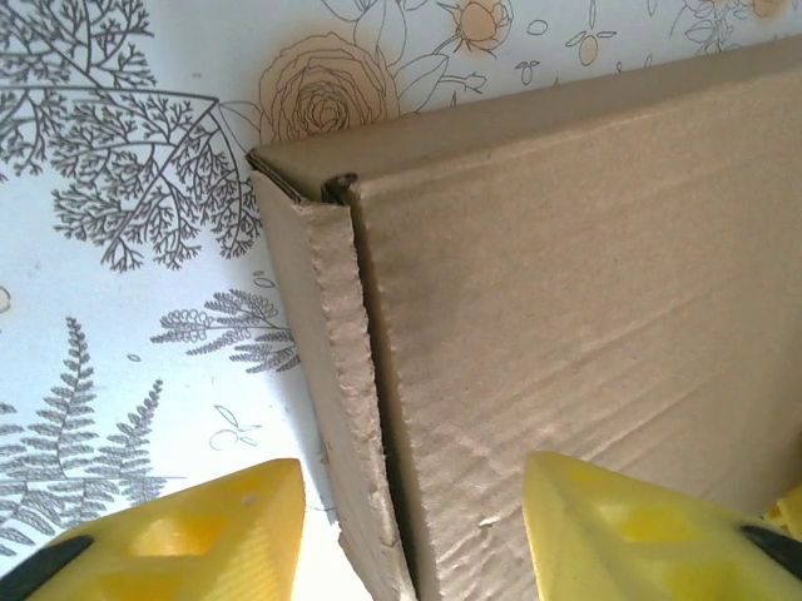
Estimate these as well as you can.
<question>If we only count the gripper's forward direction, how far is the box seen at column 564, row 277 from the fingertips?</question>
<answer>The forward offset of the box seen at column 564, row 277 from the gripper's fingertips along the tool axis is 0.043 m.</answer>
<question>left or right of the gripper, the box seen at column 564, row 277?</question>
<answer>Relative to the gripper, the box seen at column 564, row 277 is on the right.</answer>
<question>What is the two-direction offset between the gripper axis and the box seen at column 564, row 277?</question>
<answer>In the gripper's own frame, pointing the fingers straight at the box seen at column 564, row 277 calls for a shift of 0.038 m right and 0.024 m up.</answer>
